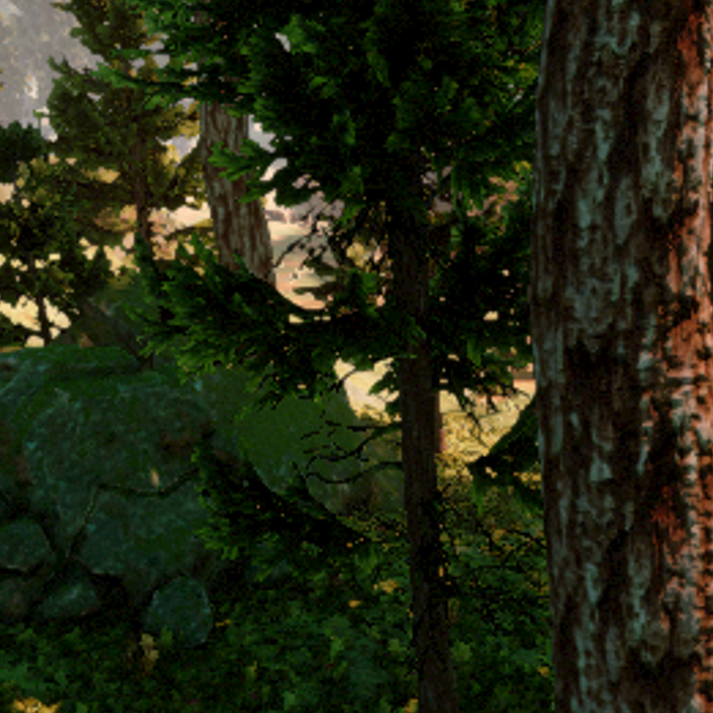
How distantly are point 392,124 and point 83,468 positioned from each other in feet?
34.2

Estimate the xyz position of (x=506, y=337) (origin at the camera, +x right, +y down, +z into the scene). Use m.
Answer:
(1.46, -0.20, 8.19)

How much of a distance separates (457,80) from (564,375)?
2810 millimetres

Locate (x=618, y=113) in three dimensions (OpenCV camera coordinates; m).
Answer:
(1.14, -1.06, 3.58)

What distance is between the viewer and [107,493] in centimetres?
1544

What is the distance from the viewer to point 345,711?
39.3 feet

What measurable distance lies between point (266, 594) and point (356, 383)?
28.2 metres

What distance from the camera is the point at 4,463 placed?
607 inches

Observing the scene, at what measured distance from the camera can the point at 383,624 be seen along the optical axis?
52.3 feet

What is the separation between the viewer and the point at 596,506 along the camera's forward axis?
4080 millimetres

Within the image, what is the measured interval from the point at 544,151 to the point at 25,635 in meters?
12.1

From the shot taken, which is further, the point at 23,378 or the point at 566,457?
the point at 23,378

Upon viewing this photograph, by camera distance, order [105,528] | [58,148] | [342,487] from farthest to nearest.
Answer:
[58,148] → [342,487] → [105,528]

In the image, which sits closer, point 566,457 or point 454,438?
point 566,457

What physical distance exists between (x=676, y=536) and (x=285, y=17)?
5.12 m

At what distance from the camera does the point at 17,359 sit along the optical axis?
15.9 meters

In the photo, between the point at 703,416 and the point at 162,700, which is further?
the point at 162,700

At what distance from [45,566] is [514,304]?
368 inches

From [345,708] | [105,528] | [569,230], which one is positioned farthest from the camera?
[105,528]

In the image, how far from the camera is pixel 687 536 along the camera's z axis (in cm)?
398

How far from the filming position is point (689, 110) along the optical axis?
3.56 meters

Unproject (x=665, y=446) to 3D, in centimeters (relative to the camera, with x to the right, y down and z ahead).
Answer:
(143, 41, 391)

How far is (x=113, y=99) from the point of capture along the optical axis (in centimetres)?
3575
